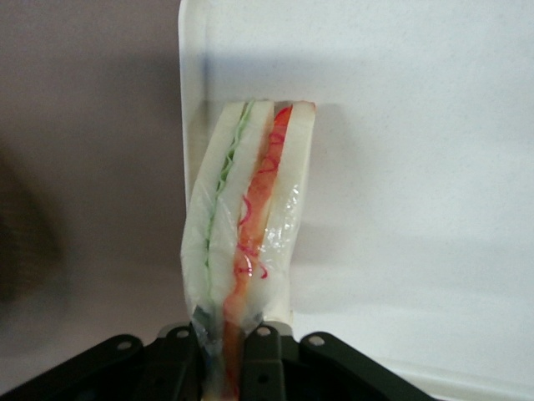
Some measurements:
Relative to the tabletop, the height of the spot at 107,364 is 13.5 centimeters.
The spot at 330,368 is 12.4 centimeters above the tabletop.
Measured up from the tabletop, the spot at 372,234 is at 0.0 centimeters.
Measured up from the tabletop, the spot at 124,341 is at 12.4 centimeters.
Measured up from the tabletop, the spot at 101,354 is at 13.1 centimeters.
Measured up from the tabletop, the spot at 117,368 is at 13.4 centimeters.
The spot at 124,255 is 0.0 centimeters above the tabletop.
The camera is 18.8 centimeters above the tabletop.
